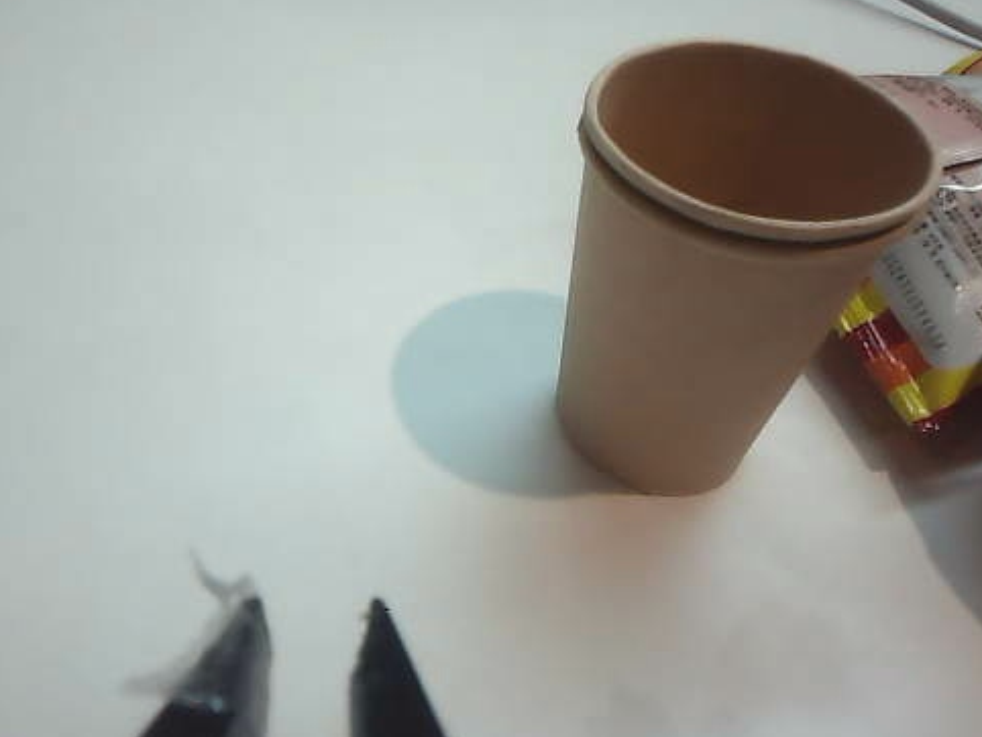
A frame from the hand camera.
- Planning a pinch grasp: is the paper cup narrower than the 13 centimetres finger gap?
= yes
- Determine the length of the paper cup. Answer in centimeters.
= 11.3
- The paper cup — depth? Answer in centimeters.
= 18.0
